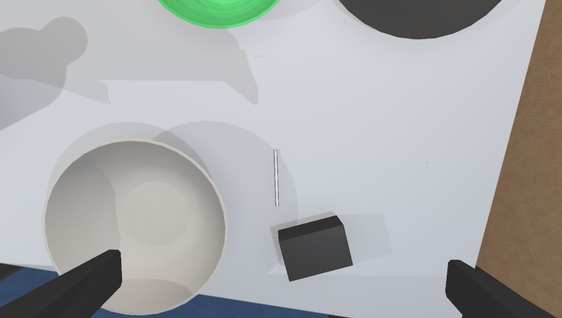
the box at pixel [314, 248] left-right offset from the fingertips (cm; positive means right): 3
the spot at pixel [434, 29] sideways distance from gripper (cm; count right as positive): 16
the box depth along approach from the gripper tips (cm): 22
